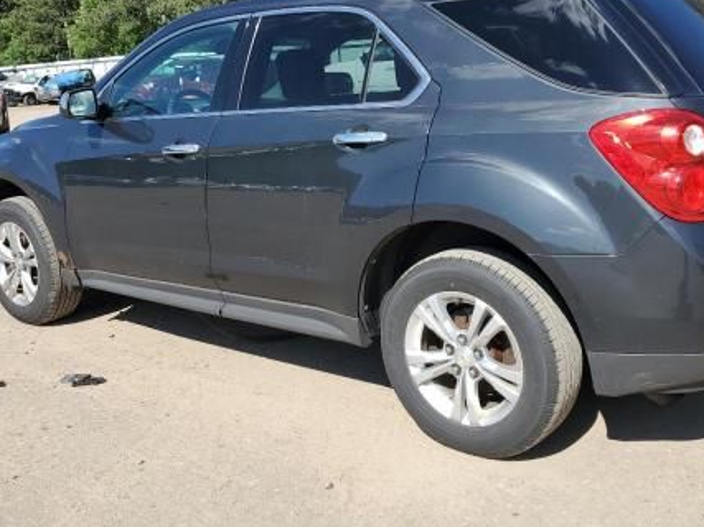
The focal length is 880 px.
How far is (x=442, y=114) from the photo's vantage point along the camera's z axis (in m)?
3.26

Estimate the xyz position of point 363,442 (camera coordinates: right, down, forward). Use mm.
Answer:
(49, 728, 3611)

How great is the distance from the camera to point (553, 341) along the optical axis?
3074 mm

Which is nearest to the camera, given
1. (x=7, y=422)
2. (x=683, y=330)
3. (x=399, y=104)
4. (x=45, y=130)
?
(x=683, y=330)

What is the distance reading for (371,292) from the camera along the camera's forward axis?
367cm

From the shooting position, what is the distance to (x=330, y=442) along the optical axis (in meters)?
3.63

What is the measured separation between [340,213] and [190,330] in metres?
1.97

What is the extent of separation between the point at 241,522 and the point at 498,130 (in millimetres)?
1637

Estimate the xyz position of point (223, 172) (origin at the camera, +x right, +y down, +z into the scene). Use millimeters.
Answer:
(-582, -416, 3999)

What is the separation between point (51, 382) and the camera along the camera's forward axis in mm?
4470

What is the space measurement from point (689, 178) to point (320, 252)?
5.01ft

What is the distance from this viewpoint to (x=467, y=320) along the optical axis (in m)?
3.37

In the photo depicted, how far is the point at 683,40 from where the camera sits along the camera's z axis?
10.0ft

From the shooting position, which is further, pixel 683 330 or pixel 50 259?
pixel 50 259

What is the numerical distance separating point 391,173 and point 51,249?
2.57m

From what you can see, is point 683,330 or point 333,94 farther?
point 333,94

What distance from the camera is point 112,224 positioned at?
184 inches

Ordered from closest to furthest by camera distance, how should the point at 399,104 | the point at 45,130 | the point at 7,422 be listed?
1. the point at 399,104
2. the point at 7,422
3. the point at 45,130

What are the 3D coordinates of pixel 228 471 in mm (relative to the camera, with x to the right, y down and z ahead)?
(-474, 802, 3444)

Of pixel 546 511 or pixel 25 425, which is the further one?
pixel 25 425

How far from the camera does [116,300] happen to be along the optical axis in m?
5.92

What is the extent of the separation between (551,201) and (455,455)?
1101 millimetres

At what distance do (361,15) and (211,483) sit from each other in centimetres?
196
